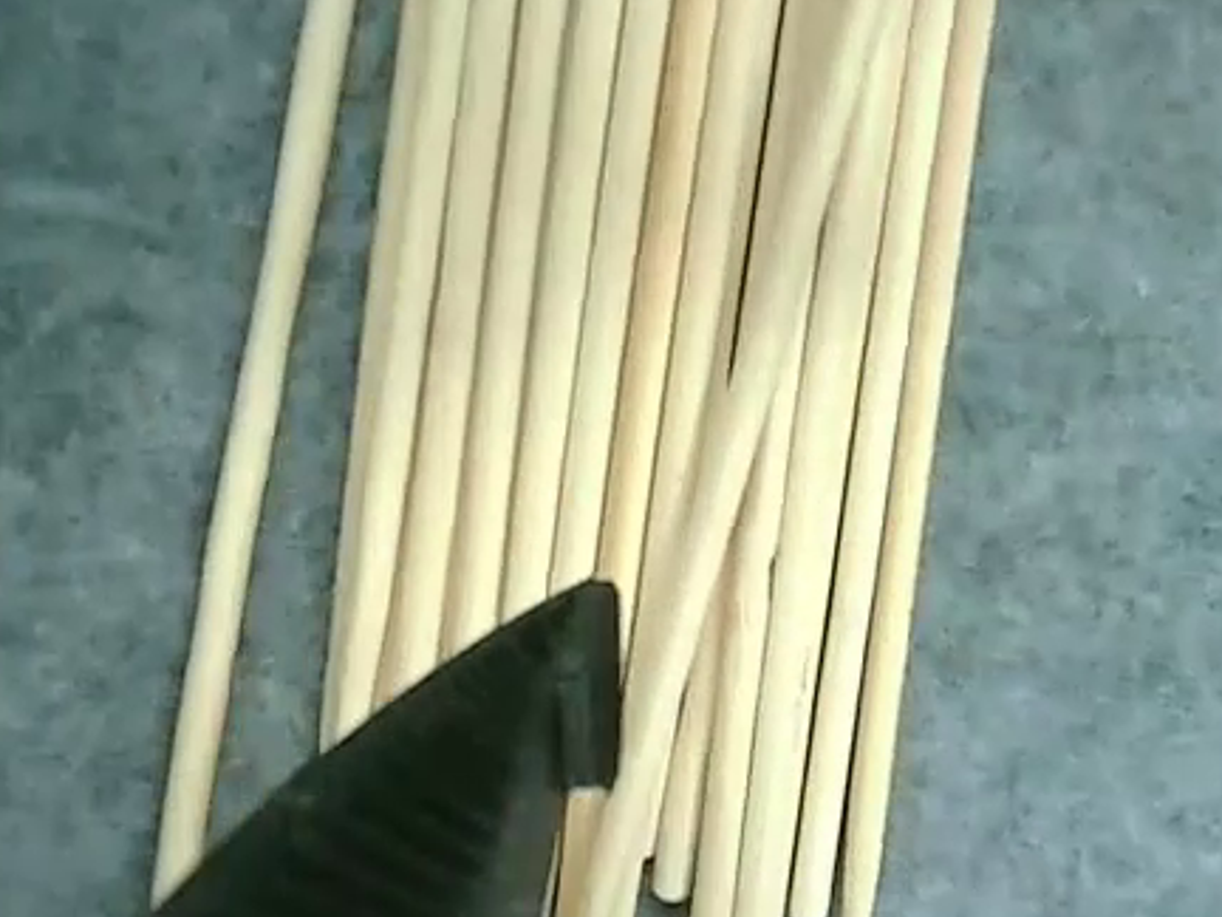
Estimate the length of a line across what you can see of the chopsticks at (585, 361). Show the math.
Real size ≈ 8.1 cm
Endpoints: (360, 330), (934, 410)
Size in the image = sqrt((934 - 360)^2 + (410 - 330)^2) = 580 px
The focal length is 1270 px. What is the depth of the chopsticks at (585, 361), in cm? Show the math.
Depth = focal length * real size / size in the image = 1270 * 8.1 / 580 = 17.7 cm
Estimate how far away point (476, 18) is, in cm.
16.8
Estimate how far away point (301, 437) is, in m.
0.175
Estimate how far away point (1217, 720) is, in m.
0.192
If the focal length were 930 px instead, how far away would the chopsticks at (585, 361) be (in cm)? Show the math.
Depth = focal length * real size / size in the image = 930 * 8.1 / 580 = 13.0 cm
